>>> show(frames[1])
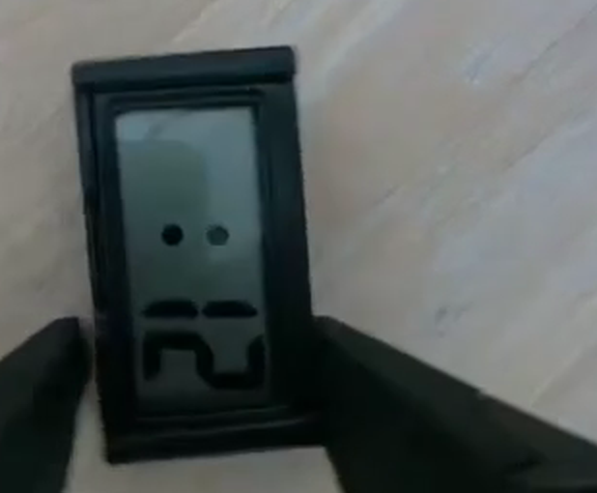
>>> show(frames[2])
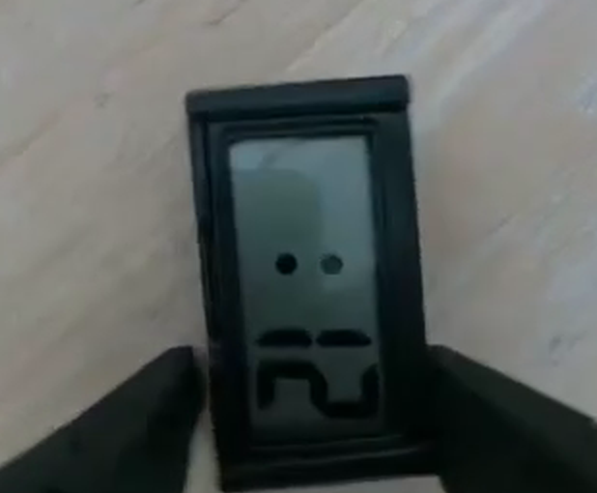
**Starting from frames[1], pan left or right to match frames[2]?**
left

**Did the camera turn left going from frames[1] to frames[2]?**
yes

